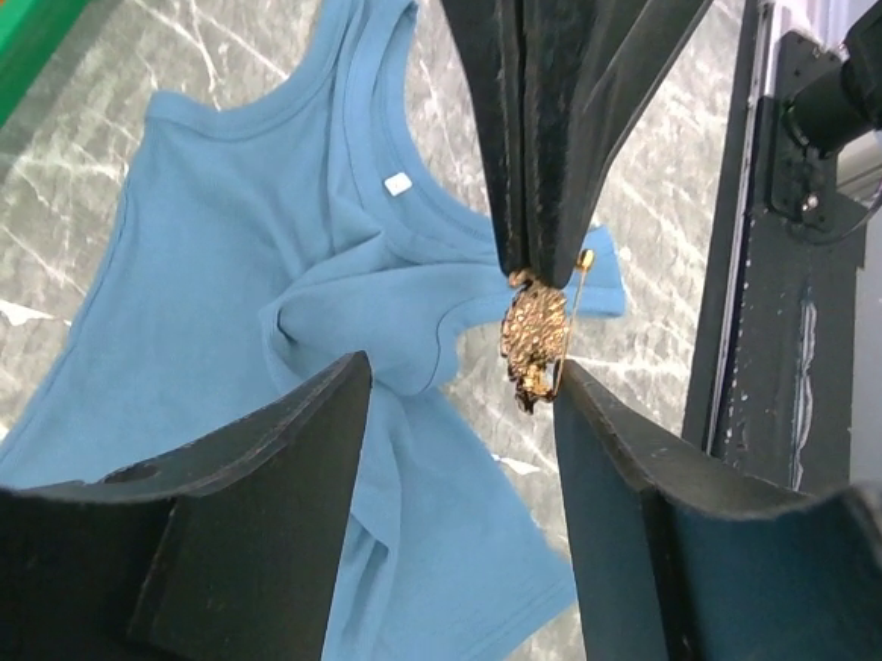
<question>In a re-render with exponential distance fog, which would show weaker contrast, the white neck label at (x=399, y=185) or the brooch at (x=534, y=335)?
A) the white neck label
B) the brooch</question>
<answer>A) the white neck label</answer>
<question>Leave the leftmost of the two items and take the other. Which one gets taken, the white neck label at (x=399, y=185) or the brooch at (x=534, y=335)?
A) the white neck label
B) the brooch</question>
<answer>B) the brooch</answer>
<question>In the camera image, which one lacks the other on its right side: the white neck label at (x=399, y=185) or the brooch at (x=534, y=335)?
A) the white neck label
B) the brooch</question>
<answer>B) the brooch</answer>
